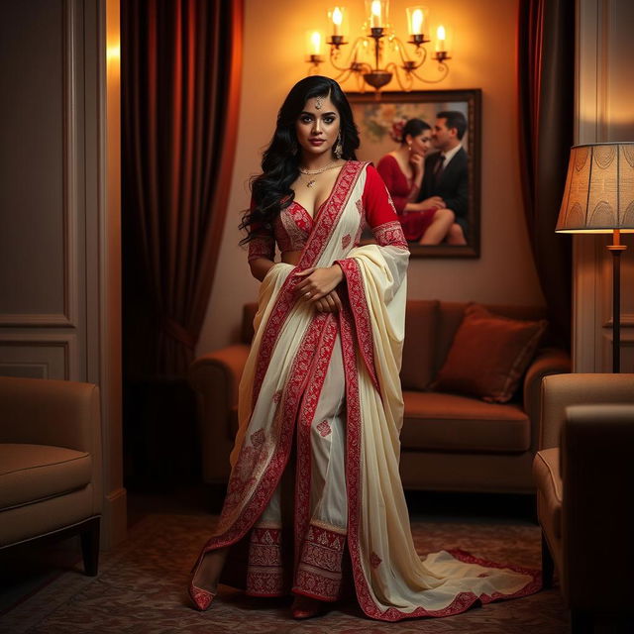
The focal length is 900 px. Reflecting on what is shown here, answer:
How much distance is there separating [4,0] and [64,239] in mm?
956

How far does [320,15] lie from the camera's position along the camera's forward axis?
4.82 metres

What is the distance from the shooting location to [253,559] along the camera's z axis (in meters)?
2.79

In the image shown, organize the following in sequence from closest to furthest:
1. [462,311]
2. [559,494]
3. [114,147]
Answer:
[559,494] → [114,147] → [462,311]

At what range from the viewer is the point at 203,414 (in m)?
3.99

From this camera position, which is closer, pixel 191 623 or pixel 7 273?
pixel 191 623

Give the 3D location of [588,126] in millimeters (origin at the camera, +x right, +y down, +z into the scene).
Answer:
(1012, -709, 3365)

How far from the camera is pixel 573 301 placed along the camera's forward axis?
3.45 meters

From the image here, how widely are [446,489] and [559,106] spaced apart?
5.65 feet

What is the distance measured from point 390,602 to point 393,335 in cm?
82

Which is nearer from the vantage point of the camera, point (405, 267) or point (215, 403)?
point (405, 267)

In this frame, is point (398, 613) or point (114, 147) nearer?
point (398, 613)

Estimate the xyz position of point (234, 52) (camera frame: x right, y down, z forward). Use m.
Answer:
(-0.42, -1.36, 4.64)

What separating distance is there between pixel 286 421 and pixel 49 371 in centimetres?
122

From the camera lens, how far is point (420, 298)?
191 inches

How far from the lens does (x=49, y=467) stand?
2.90 metres

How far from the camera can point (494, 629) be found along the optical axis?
2643 mm

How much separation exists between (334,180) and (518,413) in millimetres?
1481

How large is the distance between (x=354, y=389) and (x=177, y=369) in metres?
2.18

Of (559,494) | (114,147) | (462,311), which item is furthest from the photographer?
(462,311)

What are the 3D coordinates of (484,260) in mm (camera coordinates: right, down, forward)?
(887, -301, 4777)

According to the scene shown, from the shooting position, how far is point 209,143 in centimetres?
468

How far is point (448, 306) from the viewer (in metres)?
4.59
